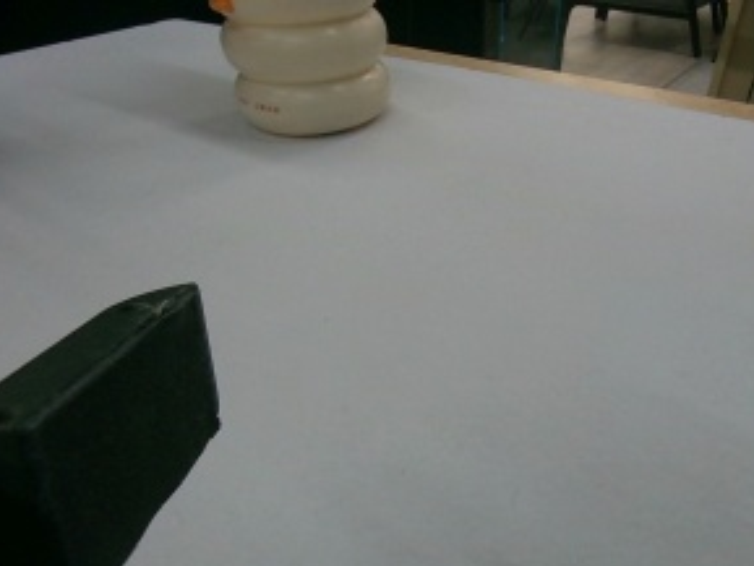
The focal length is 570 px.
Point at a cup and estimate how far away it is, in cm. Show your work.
Pixel: (306, 66)
Opposite edges: (236, 67), (384, 67)
Apparent size = 384 - 236 = 148 px
Actual size ≈ 9.1 cm
Distance from the camera = focal length × actual size / apparent size = 570 × 9.1 / 148 = 35.0 cm
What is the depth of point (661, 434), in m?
0.172
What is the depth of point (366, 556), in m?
0.143
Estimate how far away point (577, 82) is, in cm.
50.5
